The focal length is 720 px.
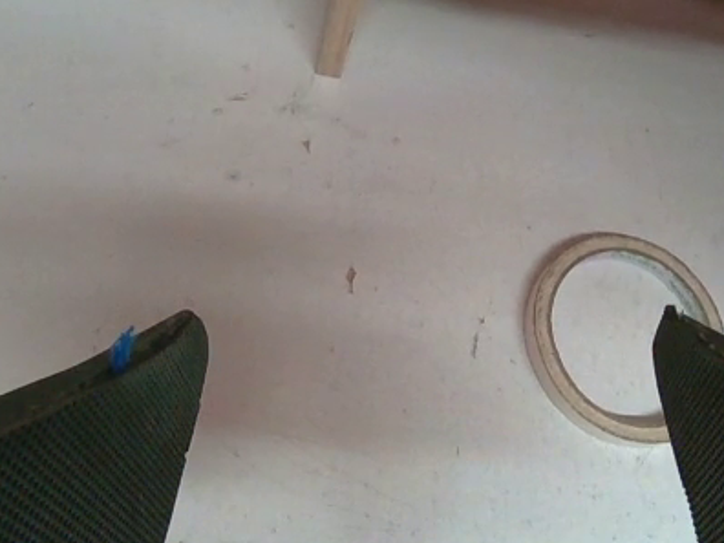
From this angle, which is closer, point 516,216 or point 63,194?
point 63,194

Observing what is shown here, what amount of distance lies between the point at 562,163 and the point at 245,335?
16.8 centimetres

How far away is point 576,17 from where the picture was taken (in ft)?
1.221

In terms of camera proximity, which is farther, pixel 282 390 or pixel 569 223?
pixel 569 223

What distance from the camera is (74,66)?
0.981 feet

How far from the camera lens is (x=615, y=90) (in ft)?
1.176

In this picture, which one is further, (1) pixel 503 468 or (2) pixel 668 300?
(2) pixel 668 300

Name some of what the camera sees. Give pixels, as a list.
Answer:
- tape ring (620, 333)

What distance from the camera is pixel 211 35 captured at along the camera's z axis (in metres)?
0.319

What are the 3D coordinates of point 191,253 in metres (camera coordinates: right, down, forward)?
(-0.064, -0.007, 0.280)

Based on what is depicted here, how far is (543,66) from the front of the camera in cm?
35.4

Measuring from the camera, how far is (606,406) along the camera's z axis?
29.0 centimetres

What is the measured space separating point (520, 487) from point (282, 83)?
0.195 metres

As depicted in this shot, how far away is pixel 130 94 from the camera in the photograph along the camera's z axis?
300 mm

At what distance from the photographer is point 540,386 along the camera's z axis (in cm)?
28.7

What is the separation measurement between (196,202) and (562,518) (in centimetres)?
18.6

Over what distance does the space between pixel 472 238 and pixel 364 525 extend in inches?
4.88

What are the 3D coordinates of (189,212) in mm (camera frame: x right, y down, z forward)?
(-66, -23, 285)
